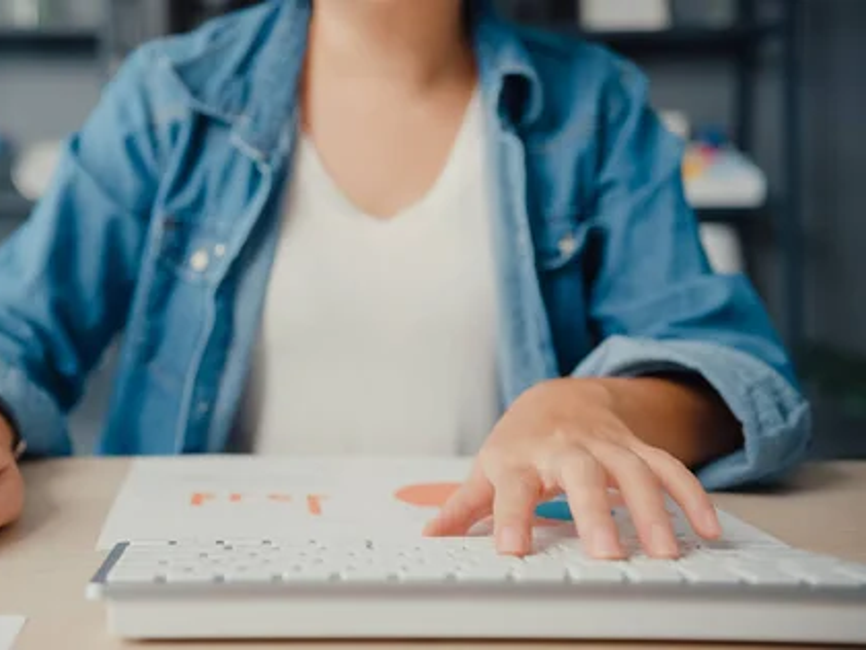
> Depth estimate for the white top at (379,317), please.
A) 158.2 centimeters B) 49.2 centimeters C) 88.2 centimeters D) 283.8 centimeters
C)
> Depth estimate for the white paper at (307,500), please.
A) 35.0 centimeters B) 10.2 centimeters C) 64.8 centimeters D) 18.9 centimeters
C)
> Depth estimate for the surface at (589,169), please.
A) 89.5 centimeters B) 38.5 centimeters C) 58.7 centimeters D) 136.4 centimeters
A)
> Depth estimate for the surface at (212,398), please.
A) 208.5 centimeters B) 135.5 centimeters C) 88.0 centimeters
C)
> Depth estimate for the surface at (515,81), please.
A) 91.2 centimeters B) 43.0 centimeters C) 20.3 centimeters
A)
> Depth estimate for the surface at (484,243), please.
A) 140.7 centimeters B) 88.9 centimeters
B)
